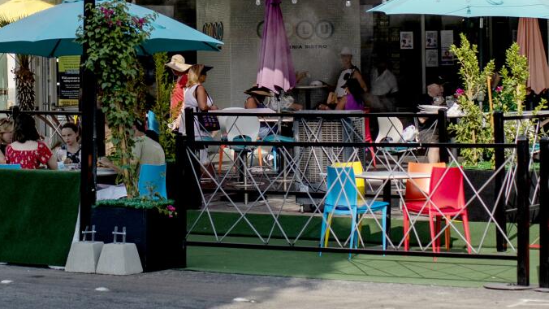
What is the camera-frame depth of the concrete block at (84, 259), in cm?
1318.1
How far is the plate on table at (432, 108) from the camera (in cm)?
2111.8
